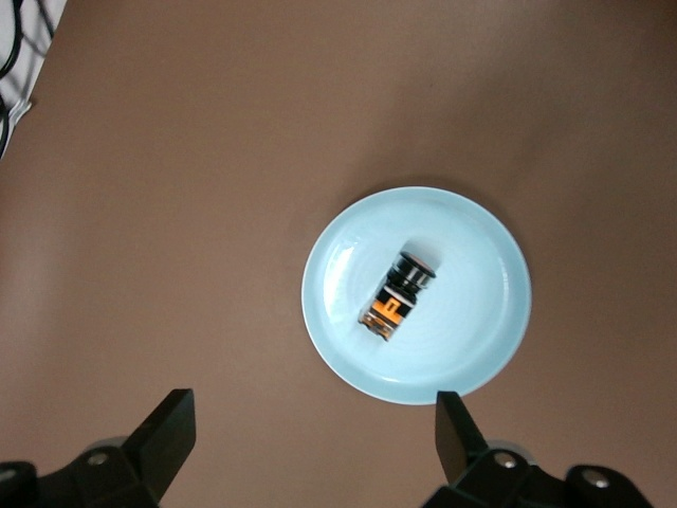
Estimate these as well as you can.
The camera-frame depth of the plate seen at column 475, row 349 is thirty-five centimetres.
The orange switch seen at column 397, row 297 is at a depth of thirty-one centimetres.
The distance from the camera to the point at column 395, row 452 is thirty-eight centimetres.
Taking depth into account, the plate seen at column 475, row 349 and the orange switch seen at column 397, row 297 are nine centimetres apart.
